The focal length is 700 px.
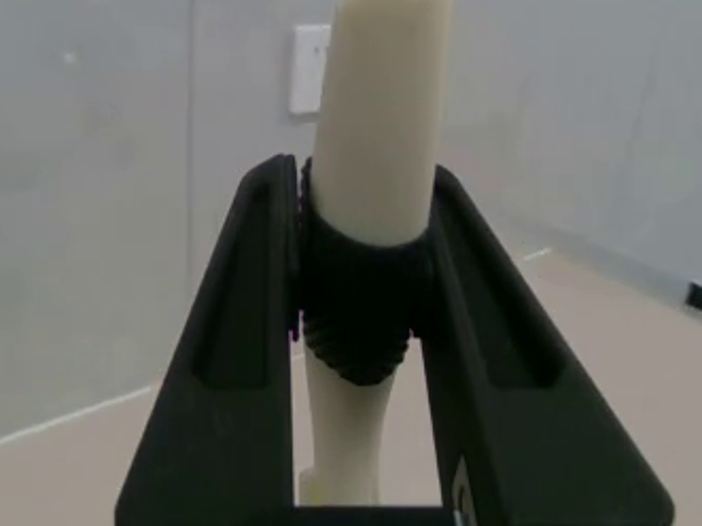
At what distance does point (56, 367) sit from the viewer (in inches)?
25.03

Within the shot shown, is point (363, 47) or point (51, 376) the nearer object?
point (363, 47)

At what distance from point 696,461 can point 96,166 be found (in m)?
0.667

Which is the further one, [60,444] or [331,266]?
[60,444]

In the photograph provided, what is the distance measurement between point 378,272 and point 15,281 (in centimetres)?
56.0

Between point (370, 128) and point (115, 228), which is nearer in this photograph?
point (370, 128)

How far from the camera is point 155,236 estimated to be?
0.657 metres

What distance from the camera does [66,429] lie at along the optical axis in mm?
655

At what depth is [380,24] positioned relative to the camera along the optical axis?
0.090 meters

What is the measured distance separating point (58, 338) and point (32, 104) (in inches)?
8.60

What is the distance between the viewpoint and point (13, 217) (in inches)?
21.80

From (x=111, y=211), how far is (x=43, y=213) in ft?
0.204

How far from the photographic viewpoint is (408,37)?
90 millimetres

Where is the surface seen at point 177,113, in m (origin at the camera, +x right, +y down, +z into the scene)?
(-0.160, -0.138, 0.621)

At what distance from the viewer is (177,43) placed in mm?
587

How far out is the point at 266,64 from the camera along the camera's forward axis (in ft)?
2.155

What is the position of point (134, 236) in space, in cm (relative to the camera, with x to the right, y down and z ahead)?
(-20.5, -2.5, 64.2)
